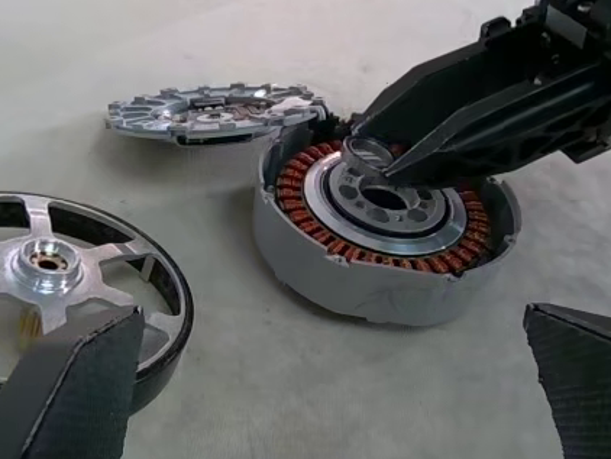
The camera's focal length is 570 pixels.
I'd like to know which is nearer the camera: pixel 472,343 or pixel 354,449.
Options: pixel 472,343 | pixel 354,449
pixel 354,449
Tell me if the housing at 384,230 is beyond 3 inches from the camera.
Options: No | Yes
Yes
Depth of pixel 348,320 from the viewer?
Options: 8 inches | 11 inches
8 inches
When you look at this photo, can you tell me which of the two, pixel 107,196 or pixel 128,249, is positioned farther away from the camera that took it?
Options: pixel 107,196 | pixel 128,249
pixel 107,196
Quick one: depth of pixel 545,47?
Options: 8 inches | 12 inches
8 inches
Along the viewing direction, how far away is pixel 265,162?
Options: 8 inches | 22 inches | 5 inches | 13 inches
8 inches
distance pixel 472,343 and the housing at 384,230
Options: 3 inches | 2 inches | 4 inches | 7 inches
2 inches
